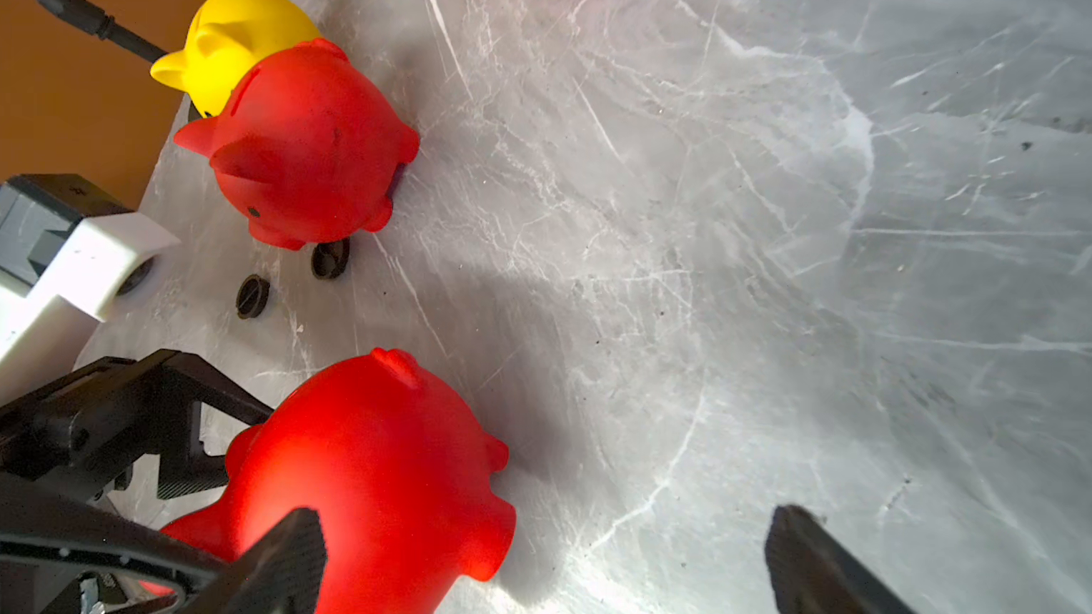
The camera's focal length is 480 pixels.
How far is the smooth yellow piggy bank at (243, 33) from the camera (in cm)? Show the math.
True size ≈ 10.5 cm
Opposite edges: (172, 87), (288, 0)
Apparent size = sqrt((288 - 172)^2 + (87 - 0)^2) = 145 px
Distance from the camera = focal length * true size / apparent size = 480 * 10.5 / 145 = 34.8 cm
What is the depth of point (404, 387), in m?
0.192
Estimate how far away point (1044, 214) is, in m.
0.169
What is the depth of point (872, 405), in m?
0.179
